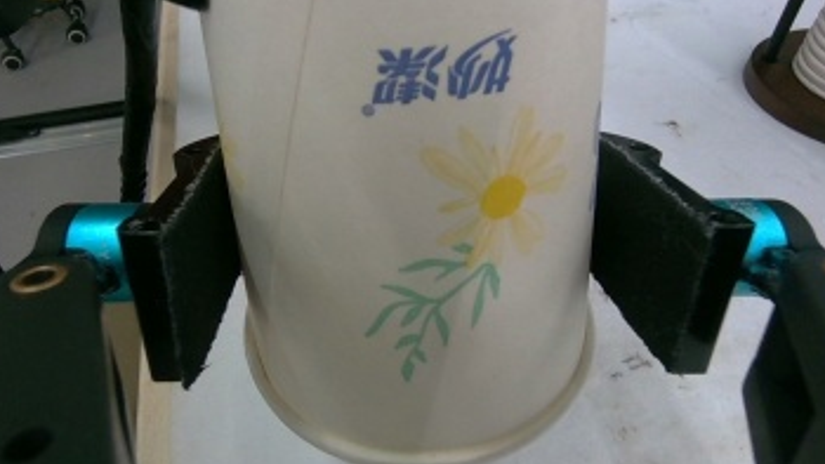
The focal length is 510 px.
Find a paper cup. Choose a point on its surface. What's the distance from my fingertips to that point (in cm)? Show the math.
Where the fingertips would meet: pixel (409, 224), depth ≈ 11.2 cm
Paper cup: pixel (406, 27), depth ≈ 6.3 cm
Ahead = object depth - fingertip depth = 6.3 - 11.2 = -4.9 cm
Right of the fingertips ≈ -0.4 cm
Down from the fingertips ≈ -2.7 cm
Straight-line distance = √(ahead² + right² + down²) = √((-4.9)² + (-0.4)² + (-2.7)²) = 5.6 cm
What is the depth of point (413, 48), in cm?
6.4
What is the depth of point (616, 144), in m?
0.096
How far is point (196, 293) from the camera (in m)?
0.082
